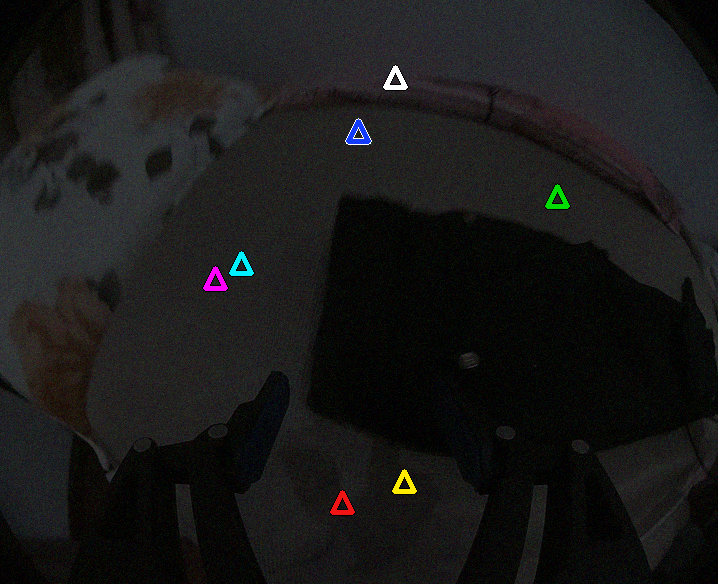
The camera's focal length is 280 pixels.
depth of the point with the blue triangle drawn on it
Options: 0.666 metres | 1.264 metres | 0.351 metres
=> 0.351 metres
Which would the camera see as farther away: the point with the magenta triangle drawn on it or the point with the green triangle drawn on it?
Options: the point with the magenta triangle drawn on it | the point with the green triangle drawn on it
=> the point with the green triangle drawn on it
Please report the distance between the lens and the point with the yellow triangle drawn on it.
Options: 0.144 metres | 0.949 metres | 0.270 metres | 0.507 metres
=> 0.144 metres
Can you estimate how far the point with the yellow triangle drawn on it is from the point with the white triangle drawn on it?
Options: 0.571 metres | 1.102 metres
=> 0.571 metres
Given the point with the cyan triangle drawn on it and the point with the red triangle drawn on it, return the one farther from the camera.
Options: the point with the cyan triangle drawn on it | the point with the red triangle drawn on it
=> the point with the cyan triangle drawn on it
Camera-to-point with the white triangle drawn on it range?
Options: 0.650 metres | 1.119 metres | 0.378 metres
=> 0.378 metres
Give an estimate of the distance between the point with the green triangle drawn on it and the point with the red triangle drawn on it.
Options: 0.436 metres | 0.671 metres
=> 0.436 metres
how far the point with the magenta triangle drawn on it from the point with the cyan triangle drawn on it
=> 0.027 metres
